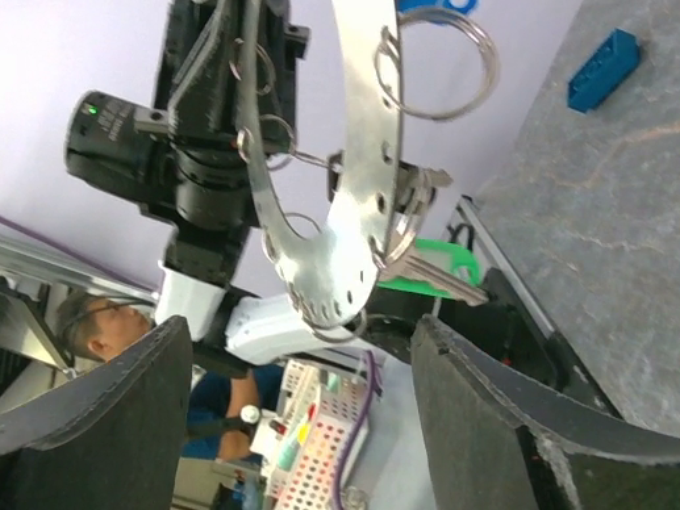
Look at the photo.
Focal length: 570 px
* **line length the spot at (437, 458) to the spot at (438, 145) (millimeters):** 664
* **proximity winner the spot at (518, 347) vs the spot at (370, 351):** spot at (518, 347)
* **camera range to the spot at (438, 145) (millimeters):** 749
